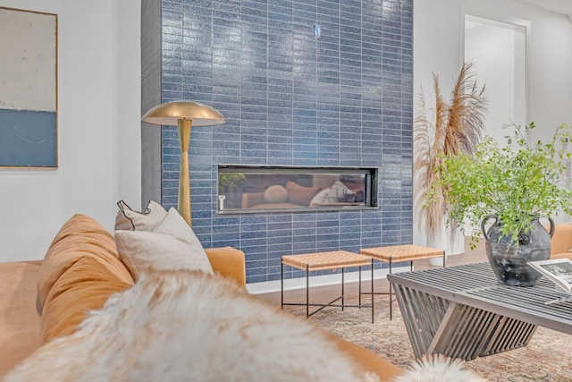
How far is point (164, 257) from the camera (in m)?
1.63
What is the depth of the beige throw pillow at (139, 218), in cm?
201.2
